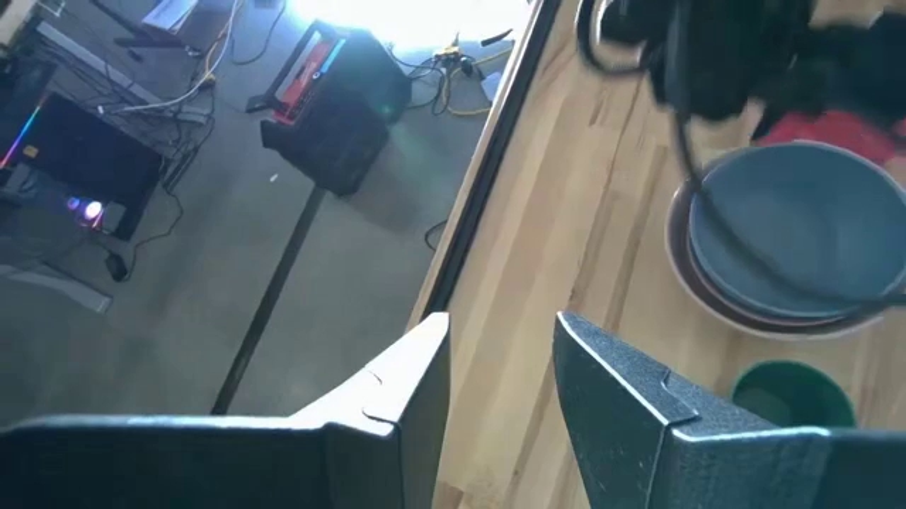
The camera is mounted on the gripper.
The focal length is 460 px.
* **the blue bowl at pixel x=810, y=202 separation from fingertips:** 42.8 centimetres
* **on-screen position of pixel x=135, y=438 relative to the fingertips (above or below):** below
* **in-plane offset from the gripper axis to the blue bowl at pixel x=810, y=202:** right: 30.3 centimetres, then down: 3.5 centimetres
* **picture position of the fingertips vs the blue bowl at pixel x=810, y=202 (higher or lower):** lower
